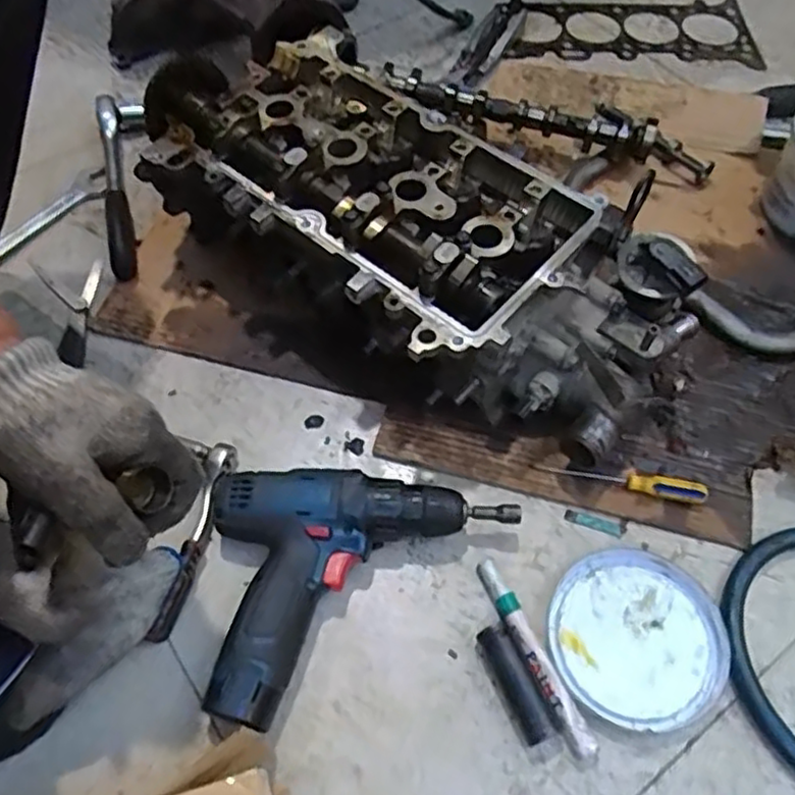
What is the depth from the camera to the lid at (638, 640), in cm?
49.3
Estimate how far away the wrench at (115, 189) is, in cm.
70.7
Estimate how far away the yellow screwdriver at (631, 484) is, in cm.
54.7
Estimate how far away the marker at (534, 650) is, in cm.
48.1
